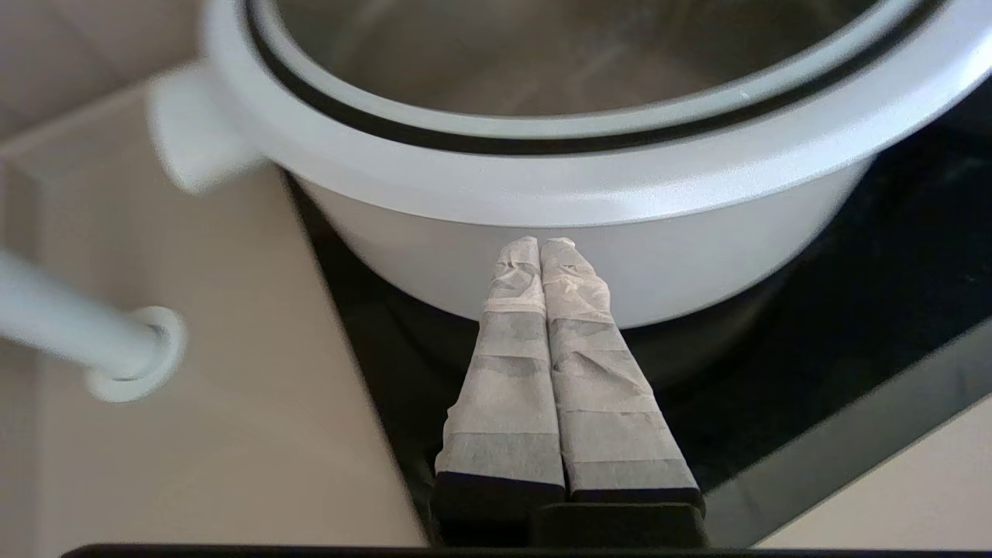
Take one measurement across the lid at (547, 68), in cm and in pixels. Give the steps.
Physical span ≈ 18.0 cm
Edge pixels: (290, 68), (831, 68)
Span in the image = 831 - 290 = 541 px
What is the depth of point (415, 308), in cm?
26.8
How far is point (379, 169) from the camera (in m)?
0.16
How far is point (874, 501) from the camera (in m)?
0.20
